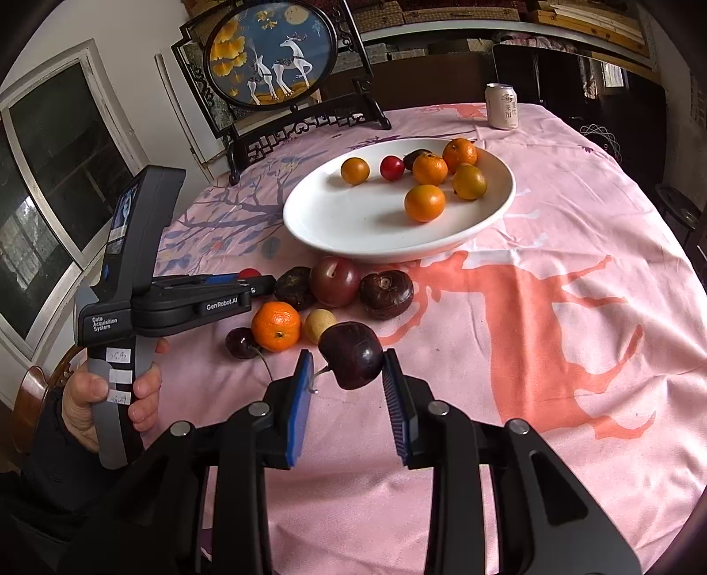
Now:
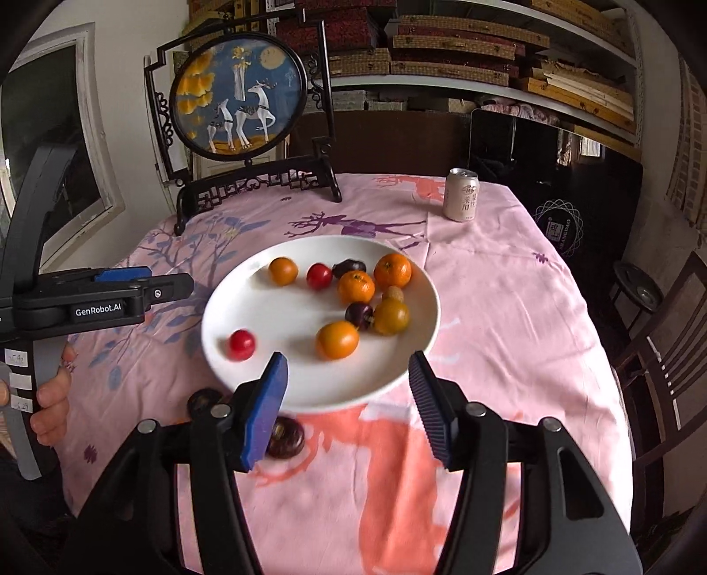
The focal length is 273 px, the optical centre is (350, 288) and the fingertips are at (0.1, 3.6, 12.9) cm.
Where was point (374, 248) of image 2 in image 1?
[437, 142]
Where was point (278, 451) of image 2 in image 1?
[388, 302]
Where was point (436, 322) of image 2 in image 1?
[512, 184]
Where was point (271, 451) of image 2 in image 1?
[380, 305]
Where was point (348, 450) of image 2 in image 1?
[460, 296]
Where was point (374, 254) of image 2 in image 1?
[438, 145]
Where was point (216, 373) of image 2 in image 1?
[311, 246]
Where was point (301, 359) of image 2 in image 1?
[392, 229]
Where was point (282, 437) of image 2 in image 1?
[390, 287]
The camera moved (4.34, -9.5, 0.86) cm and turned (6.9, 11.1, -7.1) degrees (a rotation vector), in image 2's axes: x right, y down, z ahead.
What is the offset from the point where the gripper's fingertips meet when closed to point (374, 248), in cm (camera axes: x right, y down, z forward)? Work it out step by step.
Same point in image 1: (437, 142)
Lens distortion: too large to triangulate
Estimated depth ≈ 36.2 cm
Right of the camera = (x - centre x) * depth / focal length = (374 - 350) * 36.2 / 273 = 3.2 cm
Down from the camera = (y - centre y) * depth / focal length = (248 - 288) * 36.2 / 273 = -5.3 cm
Offset = (right, down, depth) - fingertips = (3.2, -5.3, 36.2) - (0.1, 3.6, 12.9) = (3.1, -8.9, 23.3) cm
Between the fingers? no
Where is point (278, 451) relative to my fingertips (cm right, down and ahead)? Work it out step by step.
Same point in image 1: (388, 302)
Lens distortion: too large to triangulate
Estimated depth ≈ 18.1 cm
Right of the camera ≈ -5.7 cm
Down from the camera ≈ 12.8 cm
Offset = (right, down, depth) - fingertips = (-5.7, 12.8, 18.1) - (0.1, 3.6, 12.9) = (-5.8, 9.2, 5.2) cm
Between the fingers? no
